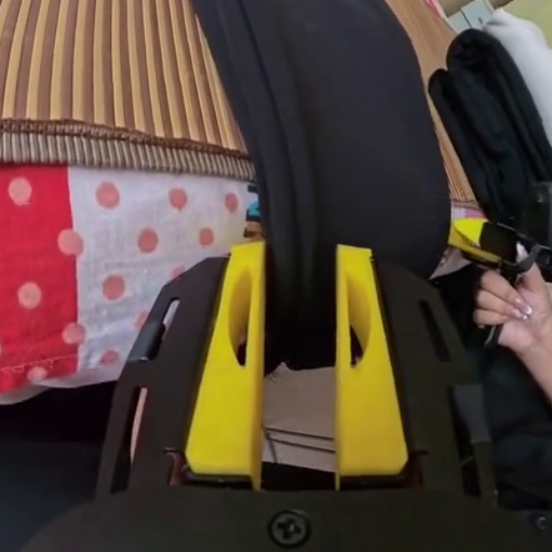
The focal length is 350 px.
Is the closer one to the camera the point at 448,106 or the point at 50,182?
the point at 50,182

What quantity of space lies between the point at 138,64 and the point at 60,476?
21.2 cm

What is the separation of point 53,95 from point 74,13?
0.054 meters

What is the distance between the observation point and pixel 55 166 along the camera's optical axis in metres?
0.114

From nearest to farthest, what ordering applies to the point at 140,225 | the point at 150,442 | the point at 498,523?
the point at 498,523
the point at 150,442
the point at 140,225

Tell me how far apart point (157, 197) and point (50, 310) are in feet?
0.209

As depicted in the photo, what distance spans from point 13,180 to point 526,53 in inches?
28.12

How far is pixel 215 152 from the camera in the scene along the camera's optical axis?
16.7cm

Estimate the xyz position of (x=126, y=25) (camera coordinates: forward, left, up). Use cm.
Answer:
(14.4, 7.9, 12.5)

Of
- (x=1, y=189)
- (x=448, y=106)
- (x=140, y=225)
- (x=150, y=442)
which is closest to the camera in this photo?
(x=150, y=442)

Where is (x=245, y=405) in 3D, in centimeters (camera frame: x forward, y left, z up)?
(7.3, 0.7, -2.8)

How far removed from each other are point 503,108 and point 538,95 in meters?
0.069

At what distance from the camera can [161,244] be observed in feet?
0.492

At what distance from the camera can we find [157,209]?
14.6cm

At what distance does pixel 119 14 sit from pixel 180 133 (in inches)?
3.06

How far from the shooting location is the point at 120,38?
5.49 inches

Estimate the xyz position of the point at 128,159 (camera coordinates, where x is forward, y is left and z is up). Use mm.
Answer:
(133, 61, 47)

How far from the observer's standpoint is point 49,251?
0.115 m

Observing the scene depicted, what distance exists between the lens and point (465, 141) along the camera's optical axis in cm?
55.9

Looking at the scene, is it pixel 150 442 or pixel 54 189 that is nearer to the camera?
pixel 150 442

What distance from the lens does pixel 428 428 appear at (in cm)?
6.6

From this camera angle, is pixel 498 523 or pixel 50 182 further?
pixel 50 182

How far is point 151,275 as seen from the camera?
0.150m
